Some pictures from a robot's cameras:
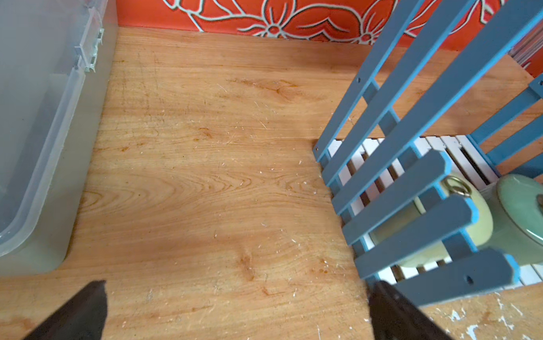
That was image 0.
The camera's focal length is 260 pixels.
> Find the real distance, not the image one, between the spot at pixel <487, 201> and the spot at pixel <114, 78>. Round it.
about 20 inches
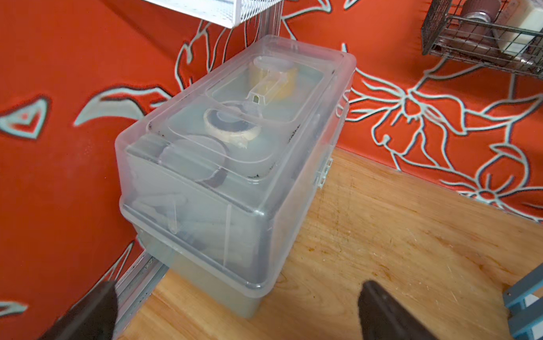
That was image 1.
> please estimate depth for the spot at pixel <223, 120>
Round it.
about 12 inches
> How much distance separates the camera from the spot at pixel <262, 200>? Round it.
about 9 inches
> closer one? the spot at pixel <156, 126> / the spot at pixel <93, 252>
the spot at pixel <156, 126>
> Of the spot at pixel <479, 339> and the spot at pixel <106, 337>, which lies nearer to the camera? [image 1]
the spot at pixel <106, 337>
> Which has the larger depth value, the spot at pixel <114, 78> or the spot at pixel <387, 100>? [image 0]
the spot at pixel <114, 78>
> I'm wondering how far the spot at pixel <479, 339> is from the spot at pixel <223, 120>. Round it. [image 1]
about 17 inches
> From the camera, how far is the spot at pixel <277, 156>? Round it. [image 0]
about 16 inches
